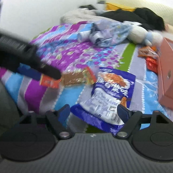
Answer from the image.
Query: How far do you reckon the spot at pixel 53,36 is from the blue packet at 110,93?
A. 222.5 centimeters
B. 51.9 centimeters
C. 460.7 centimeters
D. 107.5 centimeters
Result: B
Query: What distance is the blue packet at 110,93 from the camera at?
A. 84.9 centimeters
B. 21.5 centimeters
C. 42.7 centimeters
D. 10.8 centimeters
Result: B
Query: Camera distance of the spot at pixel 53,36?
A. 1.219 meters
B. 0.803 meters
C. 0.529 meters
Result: C
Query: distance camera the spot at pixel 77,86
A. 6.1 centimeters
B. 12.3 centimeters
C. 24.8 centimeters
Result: C
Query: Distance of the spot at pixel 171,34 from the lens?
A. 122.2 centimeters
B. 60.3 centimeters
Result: B
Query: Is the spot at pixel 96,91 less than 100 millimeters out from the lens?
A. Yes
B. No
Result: B
